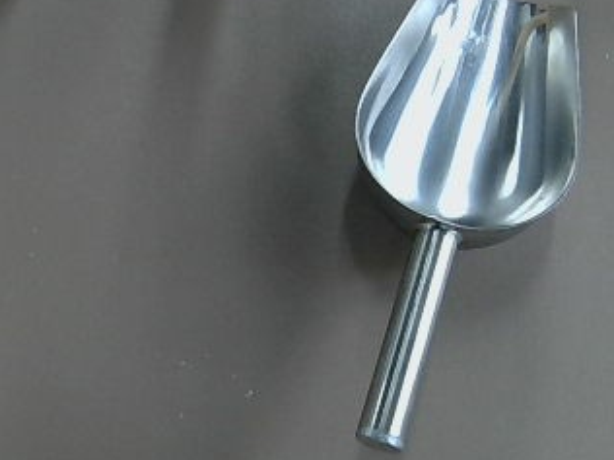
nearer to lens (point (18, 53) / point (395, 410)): Point (395, 410)
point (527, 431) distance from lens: 401 mm
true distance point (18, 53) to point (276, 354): 197 mm
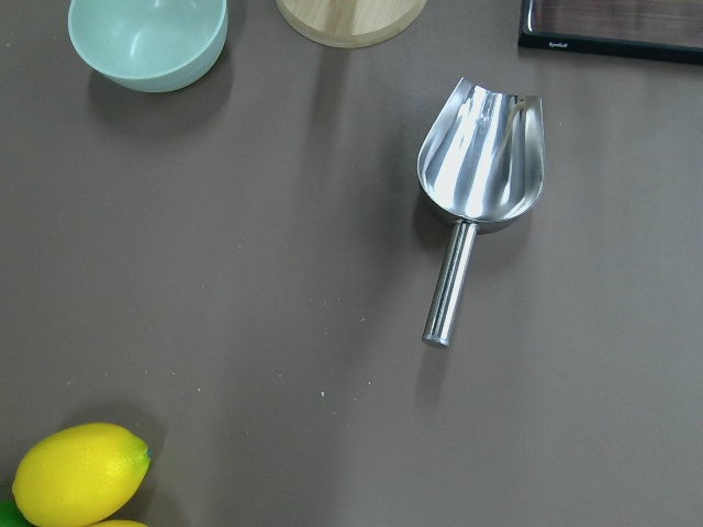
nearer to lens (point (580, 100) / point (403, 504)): Point (403, 504)
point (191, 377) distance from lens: 404 mm
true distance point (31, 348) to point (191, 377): 138 mm
